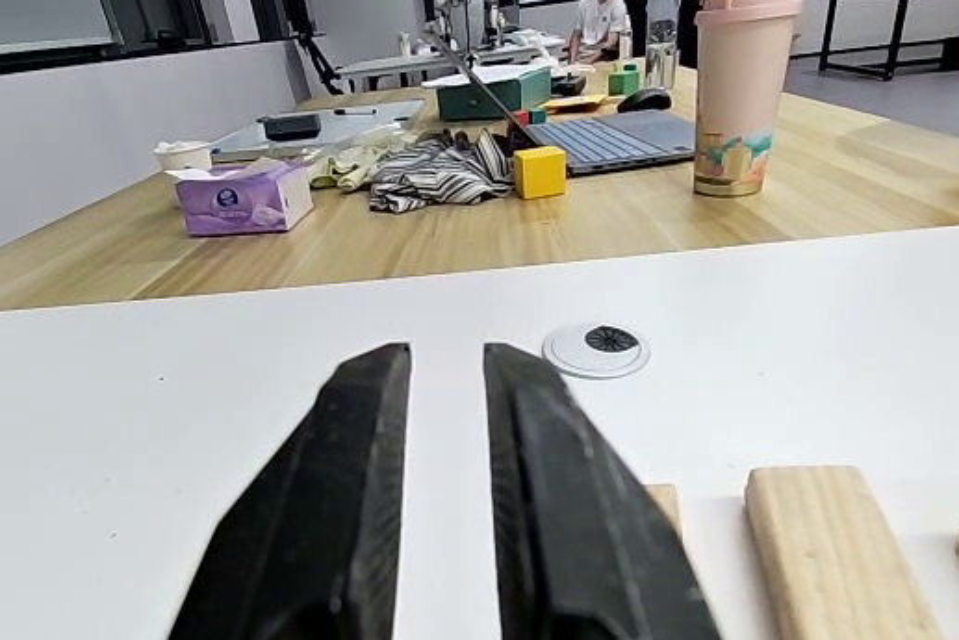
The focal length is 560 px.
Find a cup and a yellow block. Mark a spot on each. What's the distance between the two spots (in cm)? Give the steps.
Cup: pixel (746, 21), depth ~ 46.8 cm
Yellow block: pixel (540, 167), depth ~ 59.5 cm
Gap in the image plane ~ 17.1 cm
Depth gap = 59.5 - 46.8 = 12.7 cm
Straight-line distance = sqrt(gap in the image plane**2 + depth gap**2) = sqrt(17.1**2 + 12.7**2) = 21.3 cm
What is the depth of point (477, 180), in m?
0.616
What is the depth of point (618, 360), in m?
0.302
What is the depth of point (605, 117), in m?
0.866
